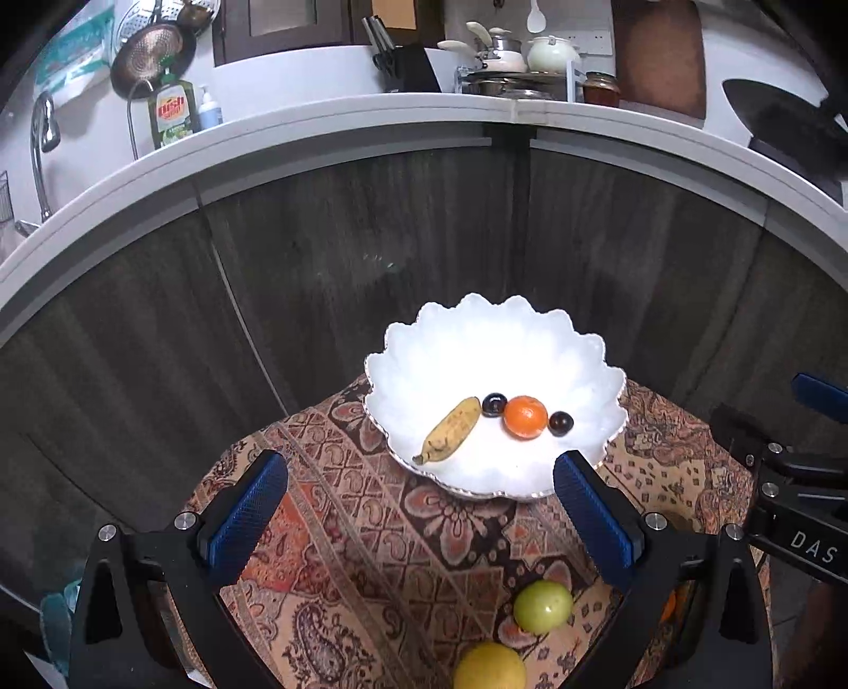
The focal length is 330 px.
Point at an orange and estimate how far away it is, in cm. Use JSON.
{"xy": [525, 417], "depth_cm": 31.5}
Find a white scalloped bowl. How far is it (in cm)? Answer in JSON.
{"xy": [530, 329], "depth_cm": 41.2}
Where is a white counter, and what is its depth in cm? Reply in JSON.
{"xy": [329, 122], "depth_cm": 25.9}
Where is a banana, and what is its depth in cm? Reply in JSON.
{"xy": [449, 431], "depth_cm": 32.0}
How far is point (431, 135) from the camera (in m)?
0.348
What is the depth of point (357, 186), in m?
0.339
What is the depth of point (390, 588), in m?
0.232
